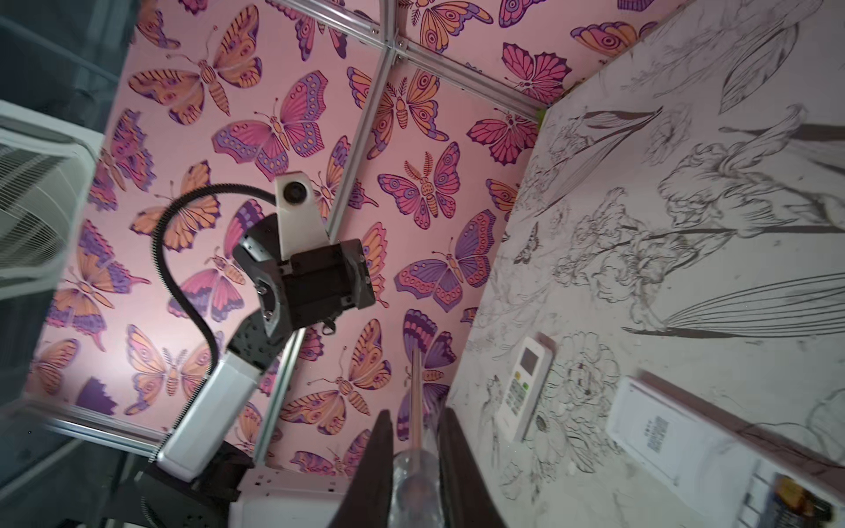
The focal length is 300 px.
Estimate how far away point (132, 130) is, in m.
0.672
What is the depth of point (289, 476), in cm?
44.5
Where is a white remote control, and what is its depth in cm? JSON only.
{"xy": [529, 372], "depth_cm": 40.9}
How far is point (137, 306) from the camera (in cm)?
69.9
